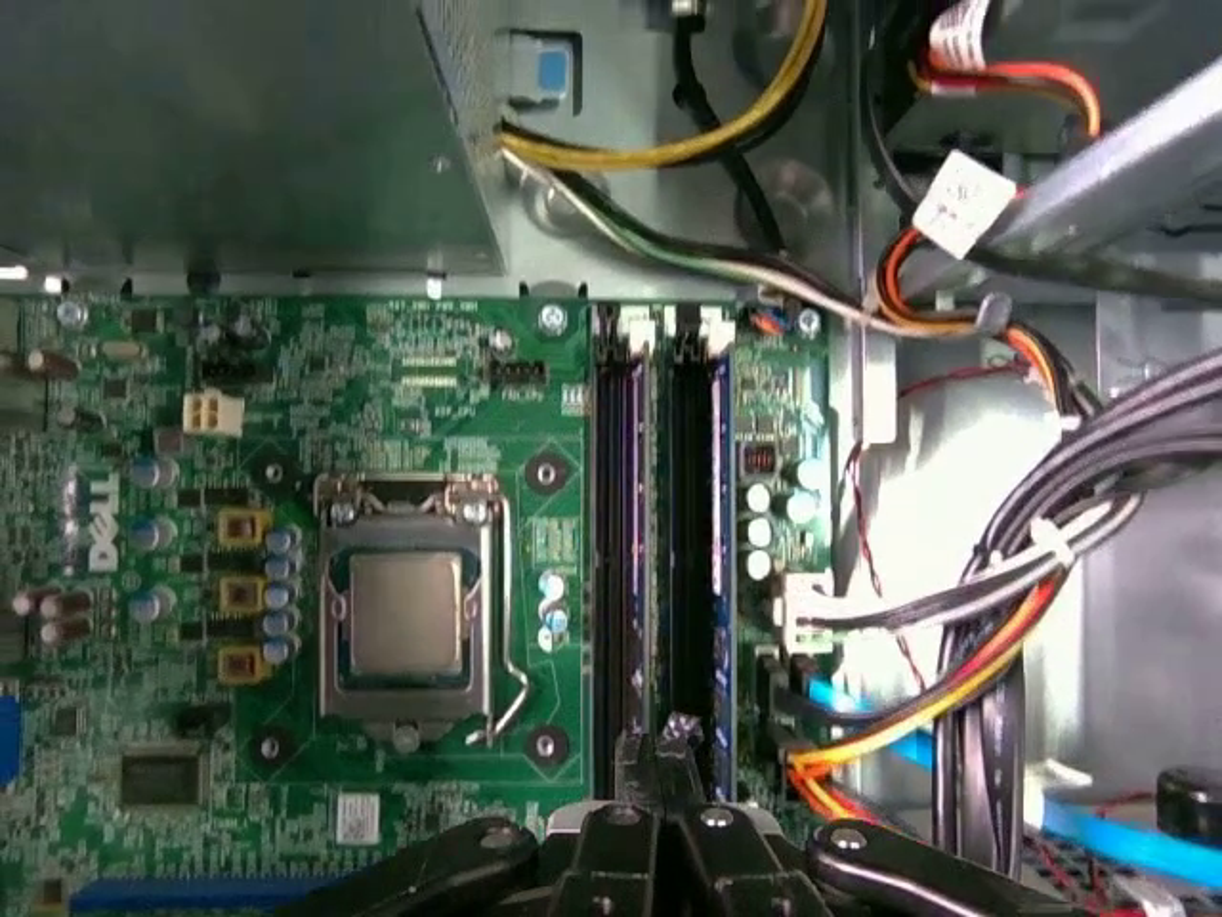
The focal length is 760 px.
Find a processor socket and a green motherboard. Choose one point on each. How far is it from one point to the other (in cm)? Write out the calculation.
Processor socket: at (405, 612), depth ≈ 20.3 cm
Green motherboard: at (382, 365), depth ≈ 21.1 cm
Difference across the image ≈ 6.8 cm
Depth difference = 21.1 − 20.3 = 0.8 cm
Distance = √(difference across the image² + depth difference²) = √(6.8² + 0.8²) = 6.8 cm
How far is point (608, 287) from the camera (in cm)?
22.4
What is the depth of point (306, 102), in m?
0.12
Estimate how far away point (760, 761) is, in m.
0.20
